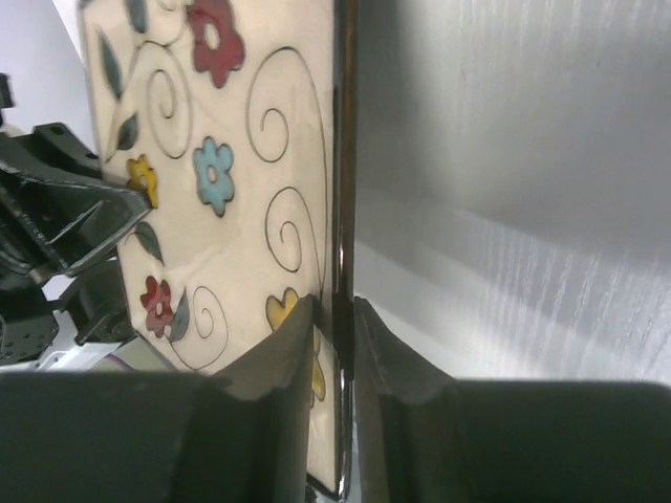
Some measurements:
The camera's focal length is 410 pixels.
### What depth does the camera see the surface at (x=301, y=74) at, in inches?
5.0 inches

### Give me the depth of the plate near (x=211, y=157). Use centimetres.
17.8 centimetres

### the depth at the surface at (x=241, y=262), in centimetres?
18.0 centimetres

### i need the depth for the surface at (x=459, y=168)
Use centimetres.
12.3 centimetres

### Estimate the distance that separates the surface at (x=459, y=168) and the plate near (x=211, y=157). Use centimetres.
10.8 centimetres

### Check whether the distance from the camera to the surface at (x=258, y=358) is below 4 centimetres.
no

